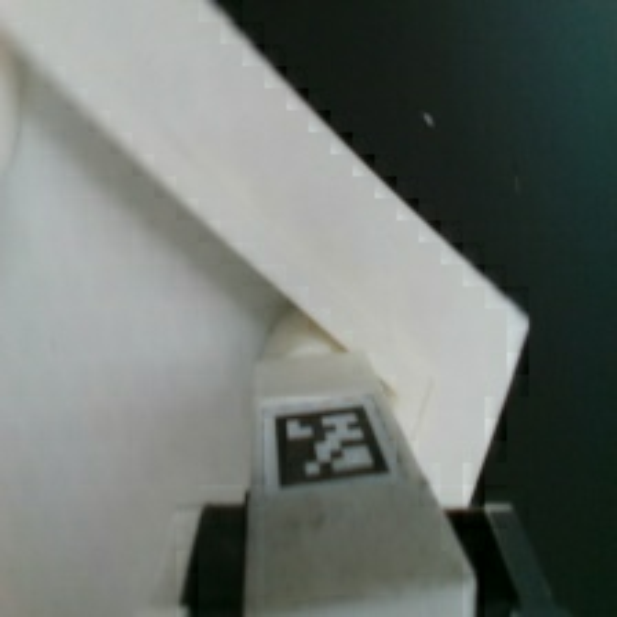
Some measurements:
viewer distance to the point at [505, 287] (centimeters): 14.9
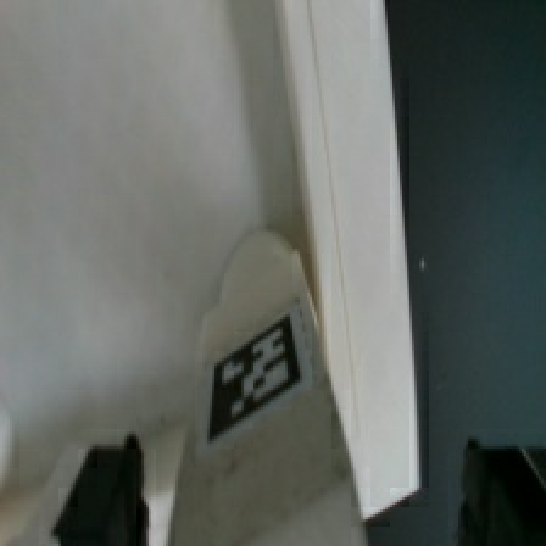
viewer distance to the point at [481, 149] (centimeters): 14.9
